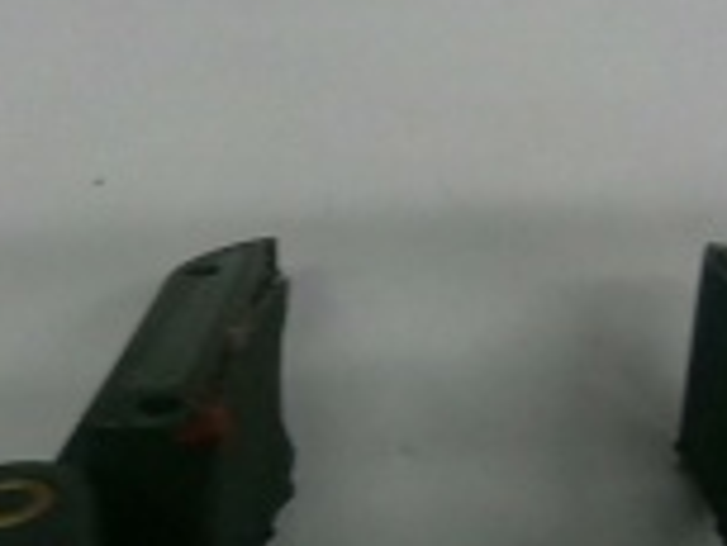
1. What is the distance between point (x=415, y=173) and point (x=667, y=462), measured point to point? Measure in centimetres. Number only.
4.5
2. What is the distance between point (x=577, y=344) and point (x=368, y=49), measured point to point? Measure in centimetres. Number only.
4.7
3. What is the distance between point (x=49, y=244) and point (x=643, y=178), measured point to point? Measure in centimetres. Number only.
7.2
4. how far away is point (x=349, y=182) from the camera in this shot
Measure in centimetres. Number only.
12.6
